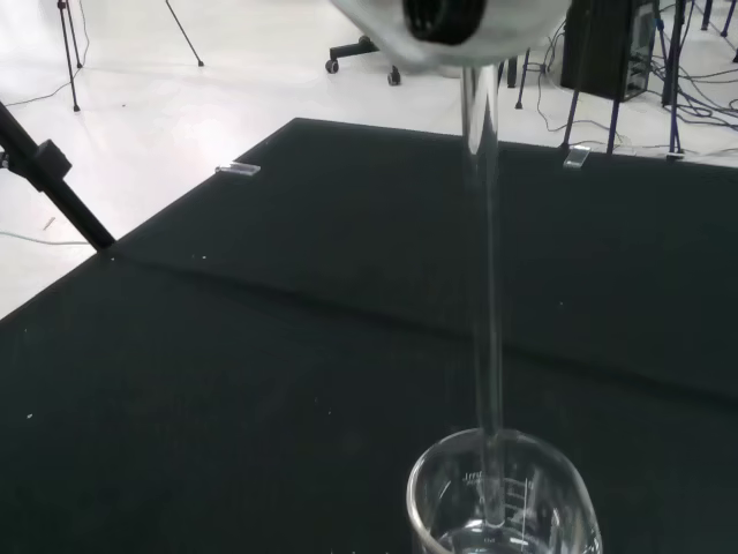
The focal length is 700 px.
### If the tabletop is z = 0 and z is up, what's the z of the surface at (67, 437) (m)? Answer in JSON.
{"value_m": 0.000}

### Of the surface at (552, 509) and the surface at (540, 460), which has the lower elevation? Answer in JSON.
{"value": "surface at (552, 509)"}

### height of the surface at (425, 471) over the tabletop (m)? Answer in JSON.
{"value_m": 0.094}

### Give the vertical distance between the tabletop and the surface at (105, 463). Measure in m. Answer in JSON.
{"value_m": 0.000}

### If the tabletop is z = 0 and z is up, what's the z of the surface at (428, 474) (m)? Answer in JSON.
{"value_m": 0.091}

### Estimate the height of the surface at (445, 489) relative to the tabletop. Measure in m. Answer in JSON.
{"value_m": 0.074}

